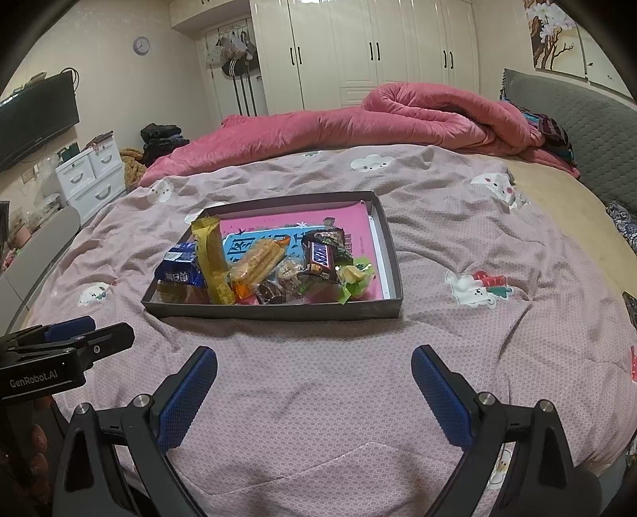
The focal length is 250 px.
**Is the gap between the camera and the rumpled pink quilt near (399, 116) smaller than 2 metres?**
yes

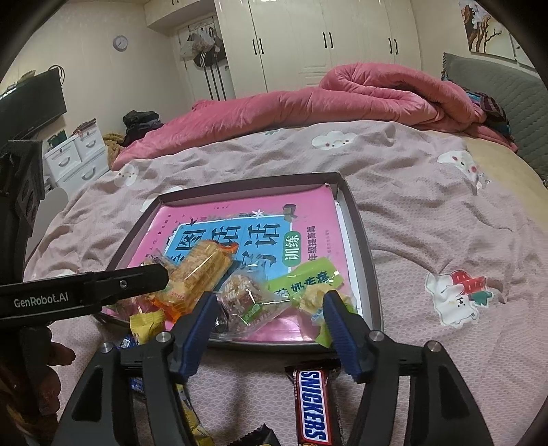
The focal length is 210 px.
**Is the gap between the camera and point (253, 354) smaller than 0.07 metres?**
no

